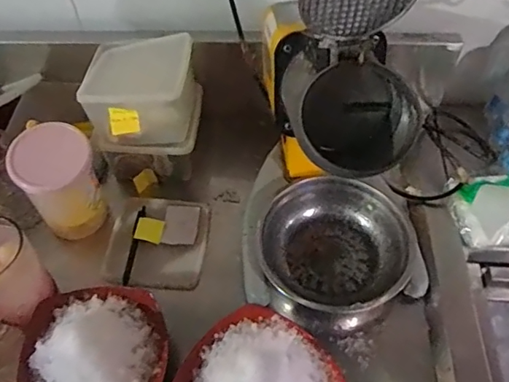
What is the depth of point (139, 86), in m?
0.658
